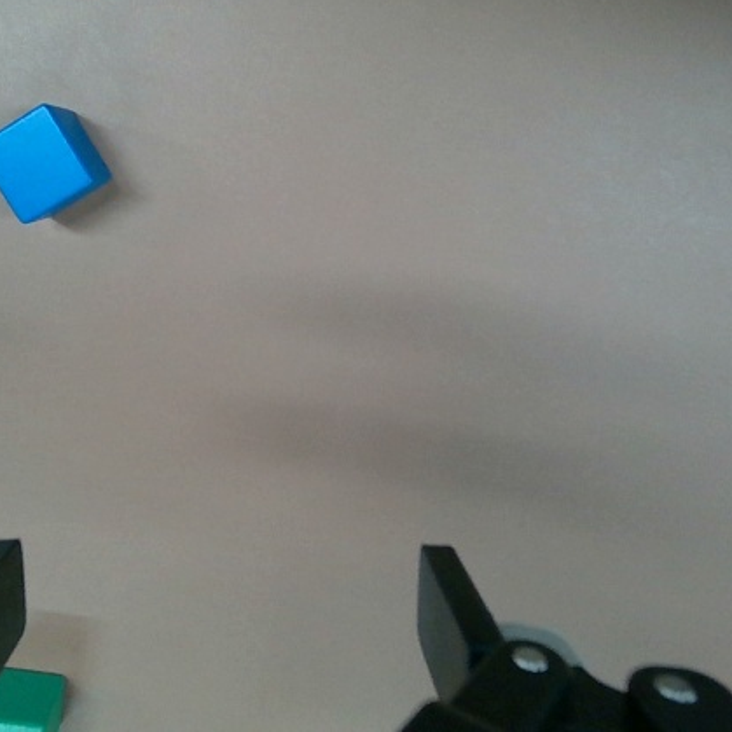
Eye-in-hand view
Could you tell me how far to the left or right the cube seen at column 21, row 701 is from the fingers? Tell me briefly. It comes to 16.6 centimetres to the left.
From the wrist camera, does the blue block seen at column 42, row 159 show up left or right of the gripper? Tell me briefly. Left, as far as I can tell.
Measured only along the gripper's pointing direction, how far away from the fingertips is the blue block seen at column 42, row 159? Tell me briefly. About 22.7 centimetres along the axis.
I'd like to know the vertical offset, gripper frame, from my fingers' line to the cube seen at column 21, row 701. Tell me briefly. Move 25.1 centimetres down.
